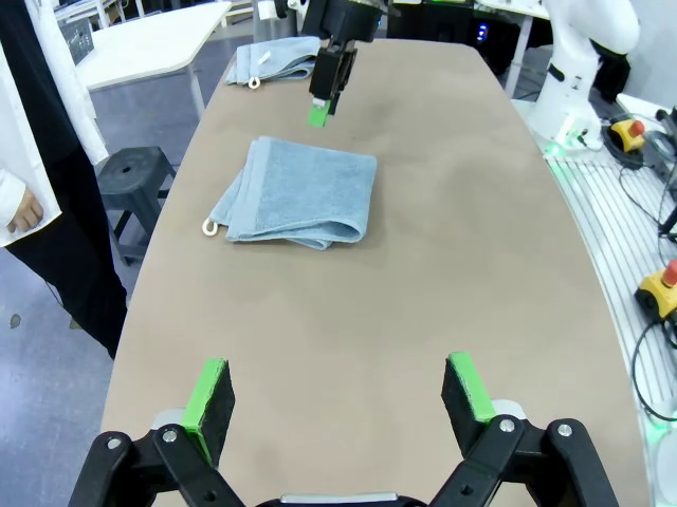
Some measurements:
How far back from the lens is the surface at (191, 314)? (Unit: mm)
411 mm
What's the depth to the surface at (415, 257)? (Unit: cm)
45.4 cm
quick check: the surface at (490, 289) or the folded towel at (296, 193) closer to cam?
The surface at (490, 289)
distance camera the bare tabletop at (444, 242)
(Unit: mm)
466 mm
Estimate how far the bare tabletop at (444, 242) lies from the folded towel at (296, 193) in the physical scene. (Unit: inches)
8.1 in
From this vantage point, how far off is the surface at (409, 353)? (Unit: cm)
38.3 cm
